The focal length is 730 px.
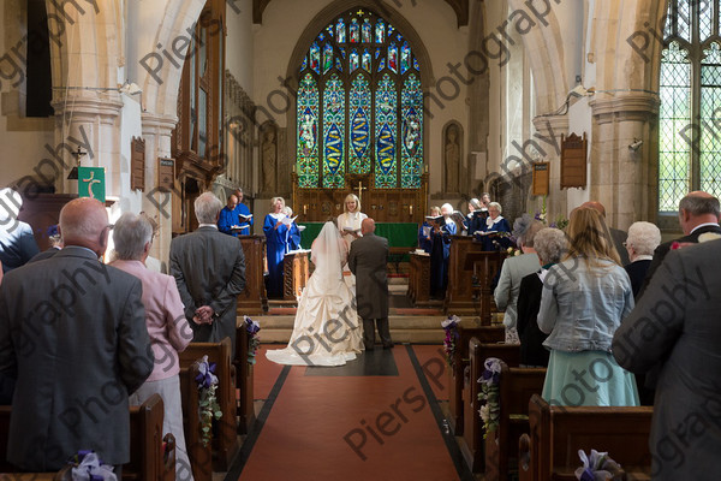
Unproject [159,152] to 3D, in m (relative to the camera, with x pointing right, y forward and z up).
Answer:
(-3.03, 10.98, 1.33)

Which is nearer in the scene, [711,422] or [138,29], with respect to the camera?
[711,422]

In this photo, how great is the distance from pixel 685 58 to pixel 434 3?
11.6m

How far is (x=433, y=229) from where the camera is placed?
12.2 m

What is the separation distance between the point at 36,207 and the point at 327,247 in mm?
3286

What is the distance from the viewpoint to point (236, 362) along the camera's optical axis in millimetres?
5586

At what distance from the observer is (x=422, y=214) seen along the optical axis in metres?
20.5

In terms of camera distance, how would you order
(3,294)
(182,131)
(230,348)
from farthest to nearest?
(182,131) > (230,348) > (3,294)

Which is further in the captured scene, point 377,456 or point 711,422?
point 377,456

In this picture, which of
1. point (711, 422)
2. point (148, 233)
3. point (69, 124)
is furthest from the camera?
point (69, 124)

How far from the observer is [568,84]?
10359 millimetres

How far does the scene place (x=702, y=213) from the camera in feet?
11.4

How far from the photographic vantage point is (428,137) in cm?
2141

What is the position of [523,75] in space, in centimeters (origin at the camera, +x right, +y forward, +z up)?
(333, 1495, 338)

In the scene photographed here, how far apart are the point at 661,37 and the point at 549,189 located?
9.37 feet

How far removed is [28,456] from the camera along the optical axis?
99.3 inches

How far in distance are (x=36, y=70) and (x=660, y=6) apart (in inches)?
353

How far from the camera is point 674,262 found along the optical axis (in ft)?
6.93

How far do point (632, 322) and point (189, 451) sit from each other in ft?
9.09

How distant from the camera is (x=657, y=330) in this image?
2139 mm

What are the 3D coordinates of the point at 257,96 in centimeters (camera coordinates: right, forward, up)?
(-304, 2162, 425)

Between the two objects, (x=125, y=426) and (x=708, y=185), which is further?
(x=708, y=185)

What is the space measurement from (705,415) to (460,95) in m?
19.9
